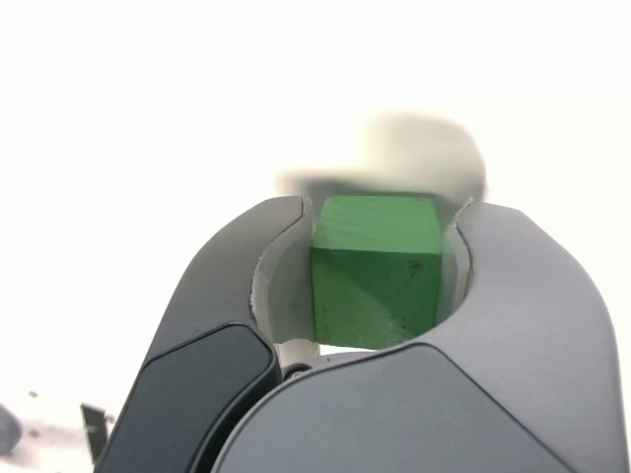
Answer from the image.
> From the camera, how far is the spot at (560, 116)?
The spot at (560, 116) lies at roughly 0.128 metres from the camera.
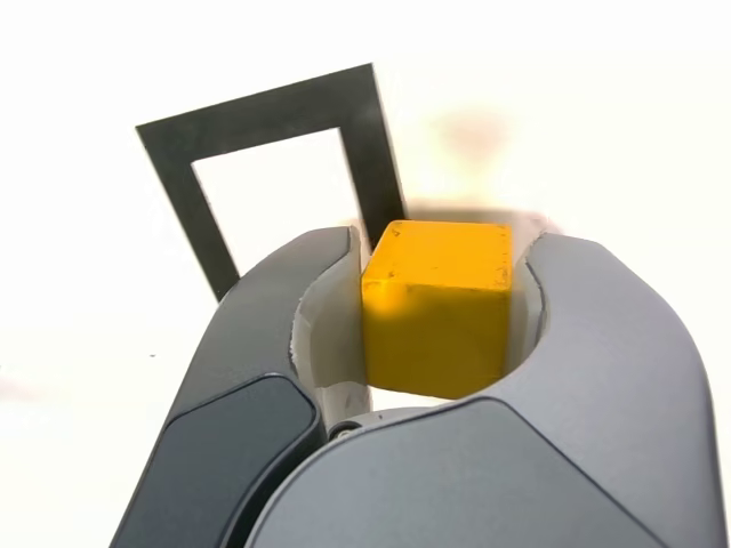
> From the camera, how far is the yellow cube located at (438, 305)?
The yellow cube located at (438, 305) lies at roughly 0.112 metres from the camera.
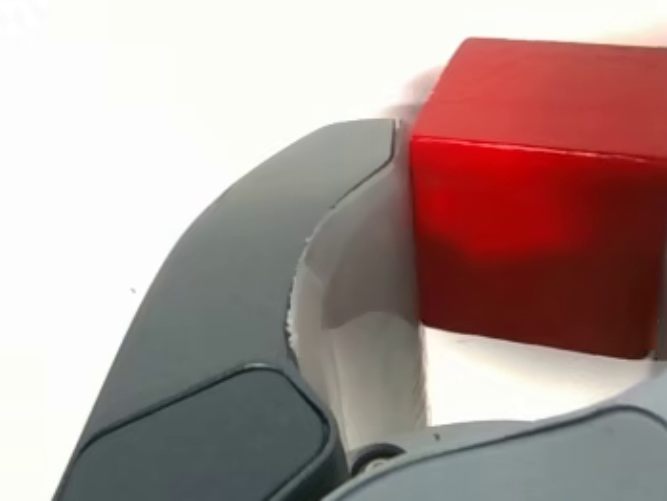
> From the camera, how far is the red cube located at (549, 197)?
The red cube located at (549, 197) lies at roughly 0.104 metres from the camera.
